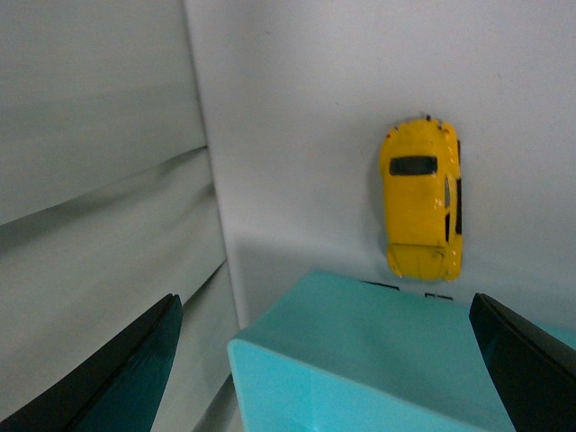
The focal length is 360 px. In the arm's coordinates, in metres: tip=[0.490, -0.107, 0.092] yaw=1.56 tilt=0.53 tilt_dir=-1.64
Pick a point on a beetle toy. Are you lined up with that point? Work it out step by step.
Beetle toy: at (421, 200)
Where the gripper would land: (418, 167)
Offset right in the picture ≈ 0.005 m
Offset up in the picture ≈ -0.017 m
Picture right, in the arm's axes = (cos(yaw), sin(yaw)) = (cos(1.56), sin(1.56)) = (0.011, 1.000)
Picture up, in the arm's axes = (-sin(yaw), cos(yaw)) = (-1.000, 0.011)
Move = offset right · picture right + offset up · picture up = 0.005 · (0.011, 1.000) + (-0.017) · (-1.000, 0.011) = (0.017, 0.005) m
Target = tip + move = (0.490, -0.107) + (0.017, 0.005) = (0.507, -0.102) m
Length of the move = √(0.017² + 0.005²) = 0.018 m
Lined up (within 0.02 m)? 0.018 < 0.02, so yes
